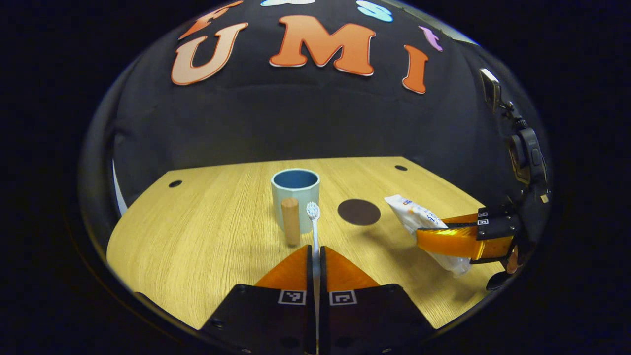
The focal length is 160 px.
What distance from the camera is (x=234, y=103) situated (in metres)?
0.42

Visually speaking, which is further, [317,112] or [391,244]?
[317,112]

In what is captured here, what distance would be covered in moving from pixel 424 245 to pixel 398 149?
0.66 meters

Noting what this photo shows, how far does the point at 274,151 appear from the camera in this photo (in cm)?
56.8

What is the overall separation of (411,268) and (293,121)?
1.878ft

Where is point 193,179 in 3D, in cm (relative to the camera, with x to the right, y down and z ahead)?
(-43.0, -1.2, 43.6)

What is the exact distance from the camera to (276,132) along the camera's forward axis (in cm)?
52.5

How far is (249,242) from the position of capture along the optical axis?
23.6cm

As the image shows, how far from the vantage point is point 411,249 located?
0.22 meters

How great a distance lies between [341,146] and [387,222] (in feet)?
1.35

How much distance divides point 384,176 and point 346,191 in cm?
18.9

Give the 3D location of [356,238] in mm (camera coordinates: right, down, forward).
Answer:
(73, 114, 257)

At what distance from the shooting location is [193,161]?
498 millimetres

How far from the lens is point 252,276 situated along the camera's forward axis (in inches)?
6.84

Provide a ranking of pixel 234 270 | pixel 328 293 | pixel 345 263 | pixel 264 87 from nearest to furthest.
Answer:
pixel 328 293, pixel 345 263, pixel 234 270, pixel 264 87

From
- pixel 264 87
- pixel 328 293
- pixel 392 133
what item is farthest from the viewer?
pixel 392 133

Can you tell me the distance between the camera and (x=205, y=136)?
1.506 ft

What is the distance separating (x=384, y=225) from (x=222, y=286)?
314 millimetres

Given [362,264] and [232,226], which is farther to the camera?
[232,226]

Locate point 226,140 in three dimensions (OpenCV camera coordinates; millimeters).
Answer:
(-326, -174, 493)

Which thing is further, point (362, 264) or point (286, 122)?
point (286, 122)

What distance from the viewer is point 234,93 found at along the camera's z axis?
39.9 centimetres

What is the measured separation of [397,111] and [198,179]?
2.751 feet
